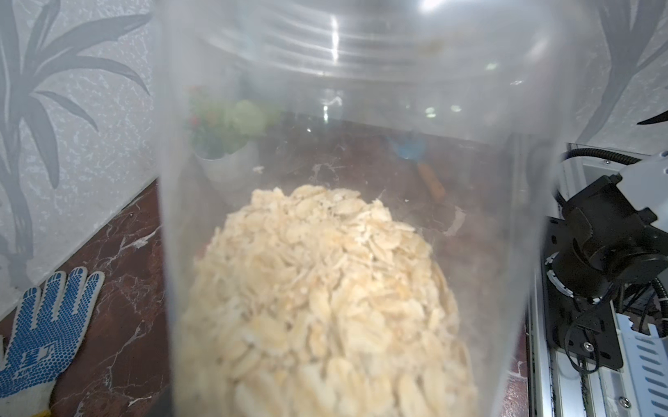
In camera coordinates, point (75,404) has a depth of 13.3 in.
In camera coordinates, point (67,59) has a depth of 17.0 in.
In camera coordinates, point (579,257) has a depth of 13.9 in.
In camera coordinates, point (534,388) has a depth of 13.2 in.
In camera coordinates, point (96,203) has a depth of 20.7 in.
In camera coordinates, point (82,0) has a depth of 16.9 in.
